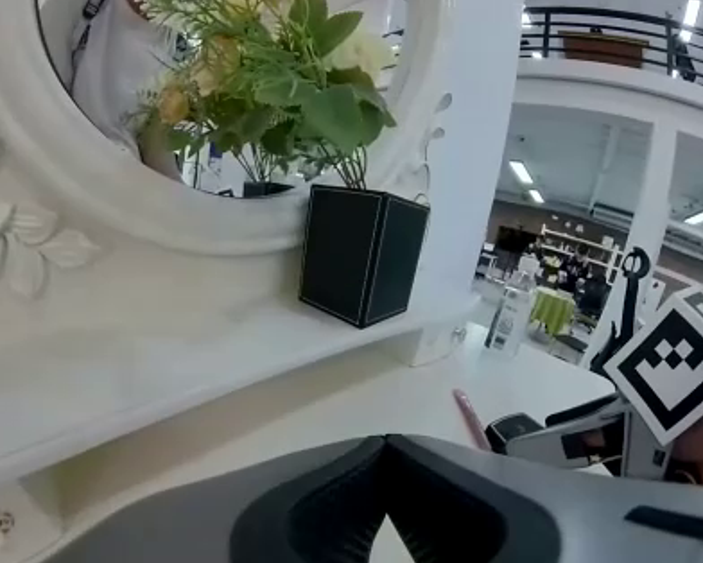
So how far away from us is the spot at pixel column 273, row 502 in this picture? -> approx. 2.3 inches
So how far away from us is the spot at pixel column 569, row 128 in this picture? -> approx. 89.8 inches
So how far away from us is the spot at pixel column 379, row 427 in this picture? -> approx. 9.4 inches
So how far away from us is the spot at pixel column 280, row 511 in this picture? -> approx. 2.1 inches
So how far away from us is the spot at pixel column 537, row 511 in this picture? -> approx. 1.7 inches
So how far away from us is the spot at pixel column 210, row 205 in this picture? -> approx. 8.3 inches
